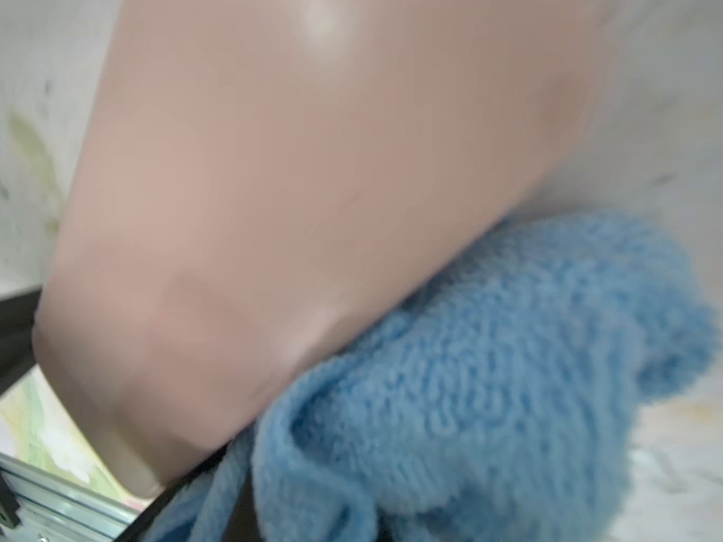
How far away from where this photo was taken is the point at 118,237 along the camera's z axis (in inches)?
3.07

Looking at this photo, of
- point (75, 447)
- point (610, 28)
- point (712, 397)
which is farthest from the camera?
point (75, 447)

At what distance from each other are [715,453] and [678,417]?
1.3 centimetres

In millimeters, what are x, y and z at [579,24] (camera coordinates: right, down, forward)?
(39, -42, 71)

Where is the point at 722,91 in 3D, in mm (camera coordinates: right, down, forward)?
(64, -31, 76)

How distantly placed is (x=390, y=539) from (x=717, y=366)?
86mm

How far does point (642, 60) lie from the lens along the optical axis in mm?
75

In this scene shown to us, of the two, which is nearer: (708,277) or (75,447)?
(708,277)

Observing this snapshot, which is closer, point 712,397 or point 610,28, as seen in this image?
point 610,28

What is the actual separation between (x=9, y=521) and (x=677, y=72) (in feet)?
1.49

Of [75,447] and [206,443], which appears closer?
[206,443]

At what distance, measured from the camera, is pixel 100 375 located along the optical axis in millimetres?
97

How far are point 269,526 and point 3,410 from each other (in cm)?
25.0

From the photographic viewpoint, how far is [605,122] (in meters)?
0.08

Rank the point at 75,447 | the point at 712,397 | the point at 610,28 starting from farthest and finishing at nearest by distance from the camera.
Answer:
the point at 75,447 → the point at 712,397 → the point at 610,28

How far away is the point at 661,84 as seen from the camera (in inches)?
3.01

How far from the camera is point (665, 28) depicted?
0.07m

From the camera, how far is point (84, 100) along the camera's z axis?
0.10m

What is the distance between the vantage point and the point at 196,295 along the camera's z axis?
0.08 m

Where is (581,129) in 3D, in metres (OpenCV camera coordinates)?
(0.044, -0.027, 0.081)

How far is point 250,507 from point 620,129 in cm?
9.9

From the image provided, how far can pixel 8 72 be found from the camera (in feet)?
0.31

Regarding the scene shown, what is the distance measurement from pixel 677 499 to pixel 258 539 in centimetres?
12.1
